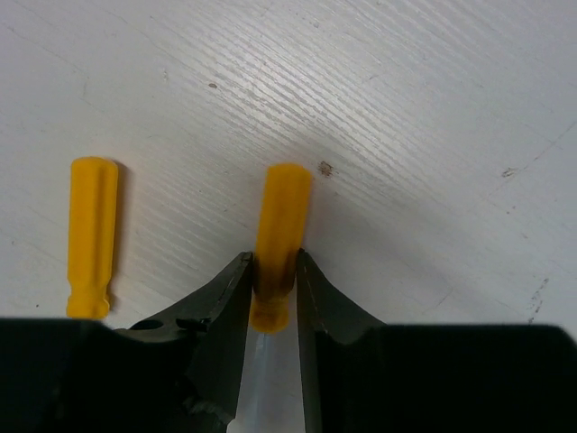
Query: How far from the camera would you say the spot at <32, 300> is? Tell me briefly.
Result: 15.6 centimeters or so.
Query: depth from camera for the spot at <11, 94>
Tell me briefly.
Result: The spot at <11, 94> sits about 13.8 centimeters away.
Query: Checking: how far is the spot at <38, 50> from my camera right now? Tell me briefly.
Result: I'd say 13.5 centimeters.
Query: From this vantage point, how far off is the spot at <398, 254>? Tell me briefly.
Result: Maybe 14.6 centimeters.
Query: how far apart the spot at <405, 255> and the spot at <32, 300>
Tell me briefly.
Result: 16.4 centimeters or so.
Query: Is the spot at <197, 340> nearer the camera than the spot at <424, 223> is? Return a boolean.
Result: True
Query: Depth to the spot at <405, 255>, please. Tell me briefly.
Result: 14.6 centimeters from the camera.
